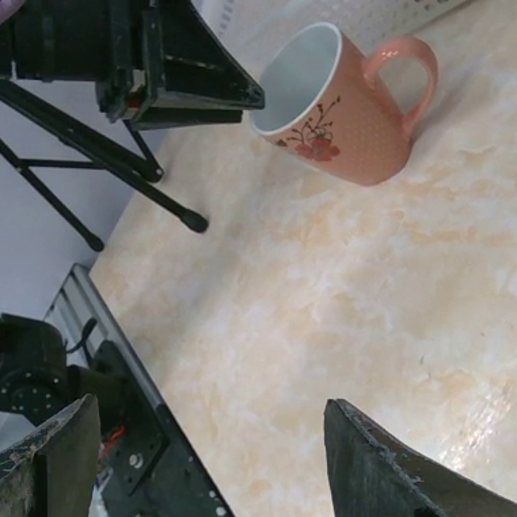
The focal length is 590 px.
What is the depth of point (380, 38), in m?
0.475
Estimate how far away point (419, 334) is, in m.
0.371
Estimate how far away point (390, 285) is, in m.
0.401
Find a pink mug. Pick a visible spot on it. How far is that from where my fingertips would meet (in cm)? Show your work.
Where the fingertips would meet: at (211, 410), depth: about 14.9 cm
Pink mug: at (333, 118), depth: about 36.7 cm
Forward = object depth - fingertip depth = 36.7 - 14.9 = 21.8 cm
Right of the fingertips: about 7.1 cm
Down from the fingertips: about -15.3 cm
Straight-line distance = sqrt(forward^2 + right^2 + down^2) = sqrt(21.8^2 + 7.1^2 + (-15.3)^2) = 27.6 cm
